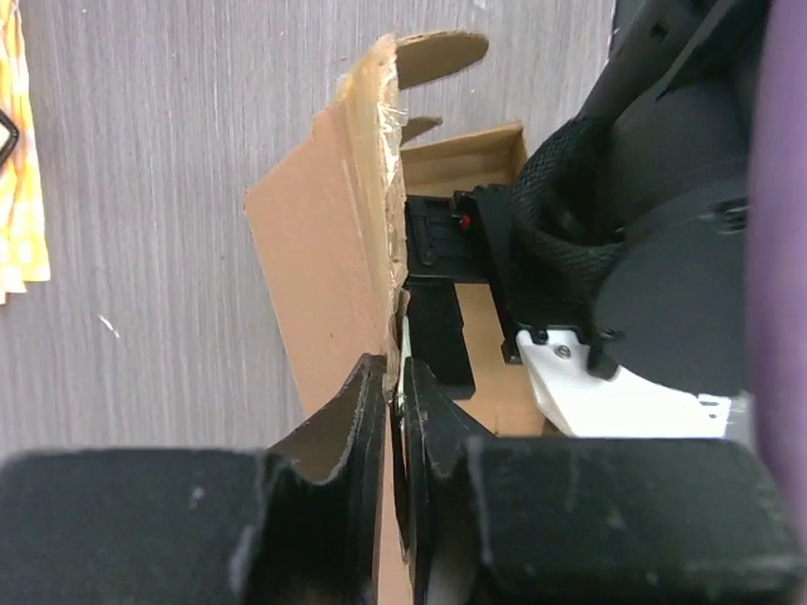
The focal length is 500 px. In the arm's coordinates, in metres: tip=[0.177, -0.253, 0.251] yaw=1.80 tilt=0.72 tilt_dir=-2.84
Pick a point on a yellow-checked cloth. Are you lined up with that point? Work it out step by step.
Yellow-checked cloth: pixel (23, 251)
Going straight down, the gripper lands at: (417, 280)
Offset right in the image ≈ -0.311 m
Offset up in the image ≈ 0.023 m
Image right, in the arm's axes = (cos(yaw), sin(yaw)) = (cos(1.80), sin(1.80)) = (-0.227, 0.974)
Image up, in the arm's axes = (-sin(yaw), cos(yaw)) = (-0.974, -0.227)
Move = offset right * image right + offset up * image up = -0.311 * (-0.227, 0.974) + 0.023 * (-0.974, -0.227) = (0.048, -0.308) m
Target = tip + move = (0.177, -0.253) + (0.048, -0.308) = (0.225, -0.561) m
Length of the move = sqrt(0.048^2 + (-0.308)^2) = 0.312 m
Lined up (within 0.02 m)? 0.312 >= 0.02, so no
